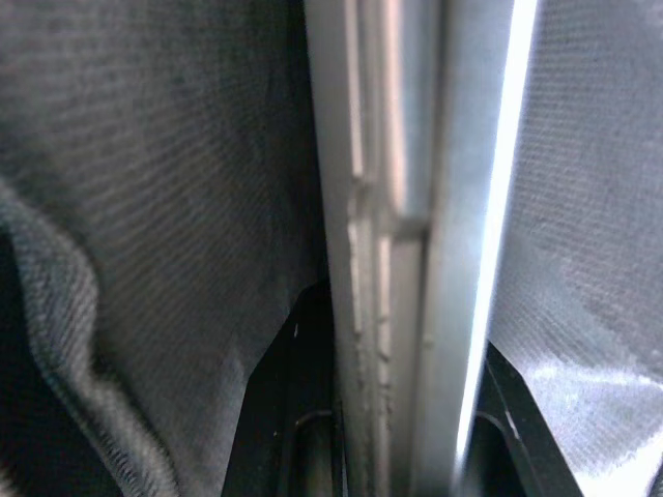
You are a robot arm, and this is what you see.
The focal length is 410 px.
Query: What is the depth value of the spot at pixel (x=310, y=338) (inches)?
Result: roughly 3 inches
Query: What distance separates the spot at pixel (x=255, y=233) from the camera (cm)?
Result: roughly 8 centimetres
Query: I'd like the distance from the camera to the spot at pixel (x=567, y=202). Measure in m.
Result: roughly 0.08 metres
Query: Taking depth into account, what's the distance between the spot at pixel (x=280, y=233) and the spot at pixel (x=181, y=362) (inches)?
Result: roughly 1 inch
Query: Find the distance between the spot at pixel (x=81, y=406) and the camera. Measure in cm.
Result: roughly 6 centimetres
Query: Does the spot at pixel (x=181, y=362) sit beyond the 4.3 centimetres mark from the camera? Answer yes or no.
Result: yes
